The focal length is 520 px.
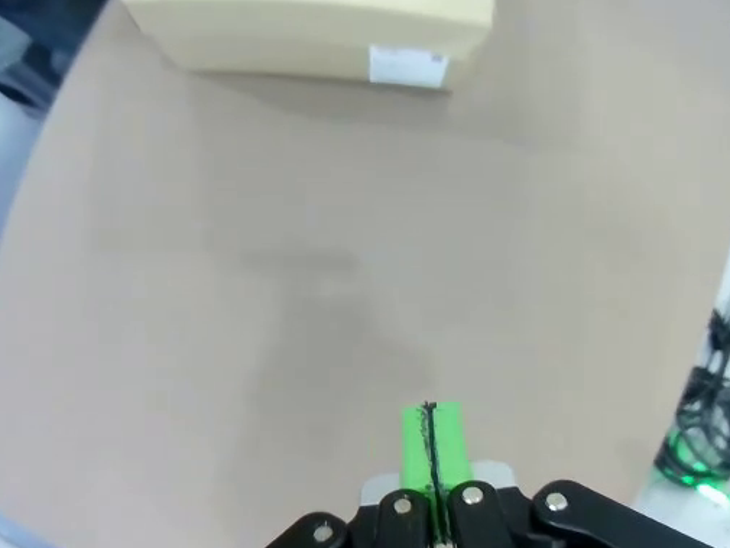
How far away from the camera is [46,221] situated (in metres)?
0.375

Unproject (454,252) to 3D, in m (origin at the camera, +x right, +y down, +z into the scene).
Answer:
(0.068, -0.017, 0.393)

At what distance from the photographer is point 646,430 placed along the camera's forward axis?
1.327ft

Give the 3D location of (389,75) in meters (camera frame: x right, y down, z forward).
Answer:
(0.018, -0.146, 0.368)

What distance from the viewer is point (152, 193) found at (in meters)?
0.380

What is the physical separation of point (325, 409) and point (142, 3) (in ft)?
1.014

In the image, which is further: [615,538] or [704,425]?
[704,425]

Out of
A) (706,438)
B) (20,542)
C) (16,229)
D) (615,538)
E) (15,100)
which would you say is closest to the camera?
(615,538)

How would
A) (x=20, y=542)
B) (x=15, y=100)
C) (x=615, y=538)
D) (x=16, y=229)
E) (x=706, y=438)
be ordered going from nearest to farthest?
(x=615, y=538) < (x=16, y=229) < (x=706, y=438) < (x=15, y=100) < (x=20, y=542)

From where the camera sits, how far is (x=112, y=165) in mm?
378

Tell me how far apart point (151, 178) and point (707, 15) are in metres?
0.550

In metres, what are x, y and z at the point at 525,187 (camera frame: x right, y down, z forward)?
(0.125, -0.069, 0.396)

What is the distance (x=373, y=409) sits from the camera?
1.282 ft

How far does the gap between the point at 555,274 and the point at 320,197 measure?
0.632 feet

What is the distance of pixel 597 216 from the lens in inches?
15.74

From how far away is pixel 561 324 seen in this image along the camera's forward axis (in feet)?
1.308

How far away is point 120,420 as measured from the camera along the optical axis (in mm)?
379

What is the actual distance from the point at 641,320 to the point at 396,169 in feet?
0.788

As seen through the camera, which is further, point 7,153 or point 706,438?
point 7,153

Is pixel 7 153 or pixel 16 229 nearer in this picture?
pixel 16 229

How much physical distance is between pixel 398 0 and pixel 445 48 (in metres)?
0.046

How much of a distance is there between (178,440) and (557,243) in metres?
0.338

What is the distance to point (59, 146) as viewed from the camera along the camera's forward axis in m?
0.375
